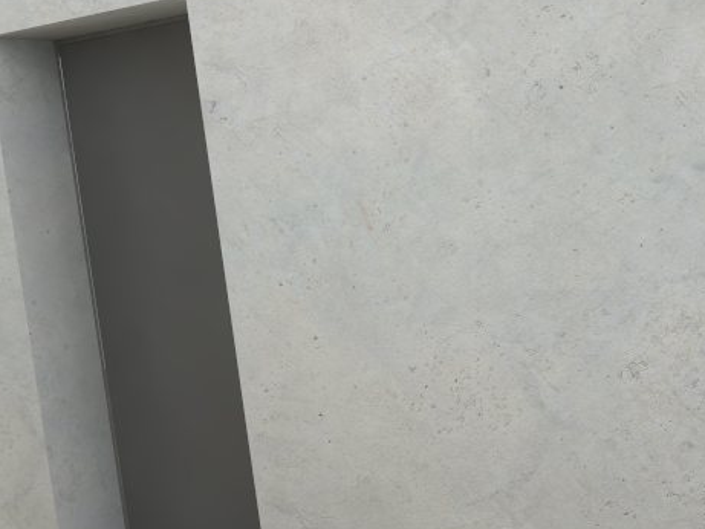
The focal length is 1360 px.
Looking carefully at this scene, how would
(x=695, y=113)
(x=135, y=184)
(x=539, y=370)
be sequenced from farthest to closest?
(x=135, y=184), (x=539, y=370), (x=695, y=113)

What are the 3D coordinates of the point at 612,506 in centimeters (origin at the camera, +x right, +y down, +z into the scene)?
(78, 73, 404)

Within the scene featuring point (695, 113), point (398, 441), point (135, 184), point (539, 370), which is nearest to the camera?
point (695, 113)

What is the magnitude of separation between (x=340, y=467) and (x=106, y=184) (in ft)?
5.11

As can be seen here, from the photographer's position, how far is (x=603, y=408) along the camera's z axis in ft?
13.2

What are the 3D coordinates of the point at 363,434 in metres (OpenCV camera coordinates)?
(0.04, 0.56, 4.46)

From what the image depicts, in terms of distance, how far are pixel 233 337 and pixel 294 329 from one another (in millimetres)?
617

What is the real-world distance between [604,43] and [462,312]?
95 cm

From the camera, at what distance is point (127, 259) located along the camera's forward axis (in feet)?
17.5

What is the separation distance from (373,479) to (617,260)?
1128 mm

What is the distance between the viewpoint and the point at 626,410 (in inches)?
157

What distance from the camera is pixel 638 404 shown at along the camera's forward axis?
13.0 ft

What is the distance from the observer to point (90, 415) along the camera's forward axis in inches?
212

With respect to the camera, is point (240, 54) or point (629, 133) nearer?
point (629, 133)

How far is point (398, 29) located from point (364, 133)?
35cm

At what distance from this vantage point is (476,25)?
4.10 meters

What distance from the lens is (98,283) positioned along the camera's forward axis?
5.41 meters

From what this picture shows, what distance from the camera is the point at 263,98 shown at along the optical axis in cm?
451

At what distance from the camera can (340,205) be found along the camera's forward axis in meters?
4.41

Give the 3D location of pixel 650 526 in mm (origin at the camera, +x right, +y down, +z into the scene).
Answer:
(889, 785, 3988)

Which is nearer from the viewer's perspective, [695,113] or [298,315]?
[695,113]

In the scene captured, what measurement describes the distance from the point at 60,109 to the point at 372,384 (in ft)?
5.96

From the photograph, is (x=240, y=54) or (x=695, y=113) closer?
(x=695, y=113)
